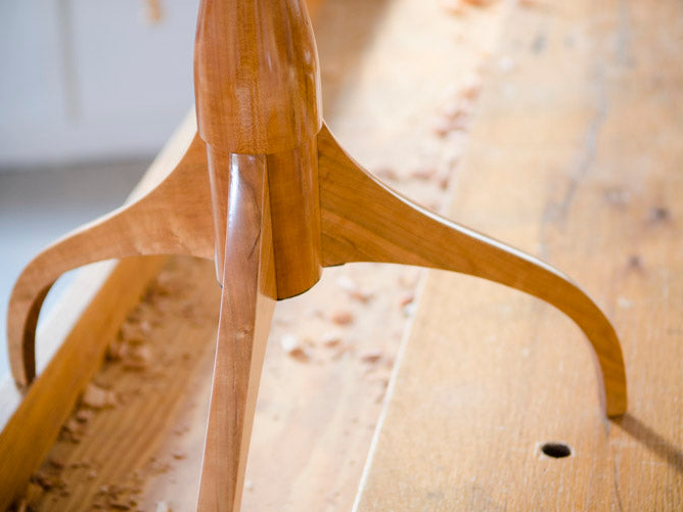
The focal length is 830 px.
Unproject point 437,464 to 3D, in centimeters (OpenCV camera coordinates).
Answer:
(9, 19, 77)

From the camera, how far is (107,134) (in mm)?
2401

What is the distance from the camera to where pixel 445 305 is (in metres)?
0.95

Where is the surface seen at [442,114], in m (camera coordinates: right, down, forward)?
(0.18, -0.26, 1.51)

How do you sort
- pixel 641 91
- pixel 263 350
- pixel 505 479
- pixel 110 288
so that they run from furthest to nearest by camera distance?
1. pixel 641 91
2. pixel 110 288
3. pixel 505 479
4. pixel 263 350

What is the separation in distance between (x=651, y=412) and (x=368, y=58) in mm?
1054

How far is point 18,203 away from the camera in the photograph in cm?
205

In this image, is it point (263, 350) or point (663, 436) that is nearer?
point (263, 350)

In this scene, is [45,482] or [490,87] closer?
[45,482]

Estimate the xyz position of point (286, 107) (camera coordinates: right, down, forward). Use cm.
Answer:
(-4, -11, 62)

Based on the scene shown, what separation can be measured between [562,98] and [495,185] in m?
0.29

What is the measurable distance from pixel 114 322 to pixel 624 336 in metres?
0.61

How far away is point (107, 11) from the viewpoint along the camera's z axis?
7.75 feet

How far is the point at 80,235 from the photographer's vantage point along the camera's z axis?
2.52ft

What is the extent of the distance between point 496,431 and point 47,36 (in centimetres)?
200

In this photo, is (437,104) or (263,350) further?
(437,104)

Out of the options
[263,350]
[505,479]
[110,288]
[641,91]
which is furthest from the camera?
[641,91]

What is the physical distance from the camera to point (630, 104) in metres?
1.32

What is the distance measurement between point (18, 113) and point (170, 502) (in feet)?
5.93

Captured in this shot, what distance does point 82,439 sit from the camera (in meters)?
0.90

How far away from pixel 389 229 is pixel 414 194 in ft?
1.94

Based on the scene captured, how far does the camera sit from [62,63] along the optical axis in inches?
94.1

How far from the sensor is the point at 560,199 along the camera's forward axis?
1.12 m
